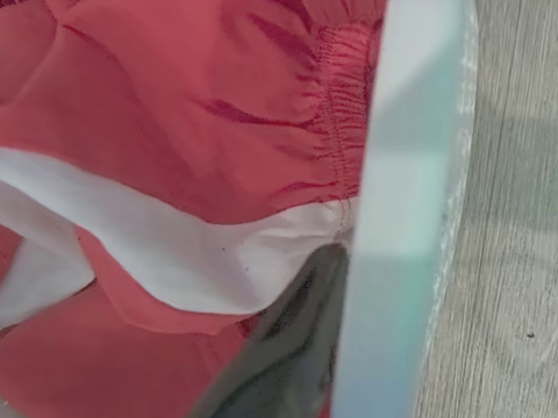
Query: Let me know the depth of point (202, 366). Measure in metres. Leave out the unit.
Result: 0.205
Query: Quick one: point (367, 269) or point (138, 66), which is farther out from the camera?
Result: point (138, 66)
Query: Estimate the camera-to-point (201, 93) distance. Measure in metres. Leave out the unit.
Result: 0.189
